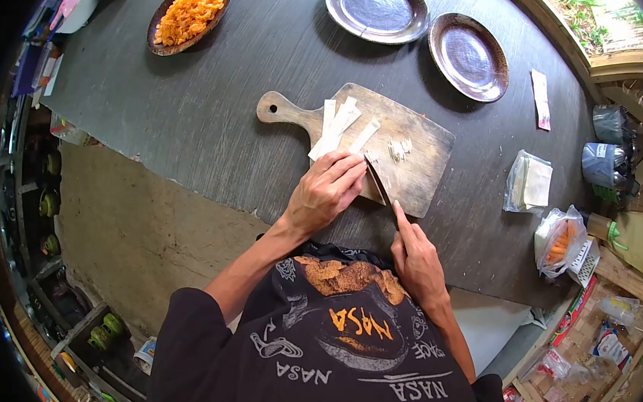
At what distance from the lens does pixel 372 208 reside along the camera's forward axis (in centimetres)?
38.4

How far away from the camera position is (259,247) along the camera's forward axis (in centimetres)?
35.1

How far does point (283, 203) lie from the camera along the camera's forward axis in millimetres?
376

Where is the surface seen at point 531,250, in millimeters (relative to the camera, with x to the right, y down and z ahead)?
(561, 131, 428)

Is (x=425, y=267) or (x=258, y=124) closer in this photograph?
(x=425, y=267)

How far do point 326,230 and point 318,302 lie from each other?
0.14 meters

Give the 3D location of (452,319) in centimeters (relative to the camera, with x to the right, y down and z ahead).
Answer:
(21.9, 20.4, 31.5)

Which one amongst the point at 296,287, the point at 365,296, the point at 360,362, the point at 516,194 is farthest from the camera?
the point at 516,194

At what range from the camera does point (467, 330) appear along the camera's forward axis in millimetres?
589

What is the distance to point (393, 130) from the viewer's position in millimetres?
346

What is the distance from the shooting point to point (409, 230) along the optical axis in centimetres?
33.5

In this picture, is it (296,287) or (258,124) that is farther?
(258,124)

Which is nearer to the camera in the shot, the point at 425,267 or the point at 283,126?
the point at 425,267

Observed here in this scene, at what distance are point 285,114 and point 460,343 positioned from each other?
1.625ft

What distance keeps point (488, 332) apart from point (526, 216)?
1.677 feet

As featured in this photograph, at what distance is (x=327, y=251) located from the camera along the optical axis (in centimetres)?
37.0

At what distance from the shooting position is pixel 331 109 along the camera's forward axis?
0.33 m

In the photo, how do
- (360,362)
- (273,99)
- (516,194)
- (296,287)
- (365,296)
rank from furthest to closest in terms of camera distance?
1. (516,194)
2. (273,99)
3. (296,287)
4. (365,296)
5. (360,362)

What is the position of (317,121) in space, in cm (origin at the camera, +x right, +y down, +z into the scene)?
(-0.8, -11.9, 33.9)

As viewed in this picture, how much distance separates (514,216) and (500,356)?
0.79 meters

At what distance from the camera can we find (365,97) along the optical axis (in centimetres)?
33.3

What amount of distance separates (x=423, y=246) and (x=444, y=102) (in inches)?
10.13

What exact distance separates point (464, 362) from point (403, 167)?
0.39m
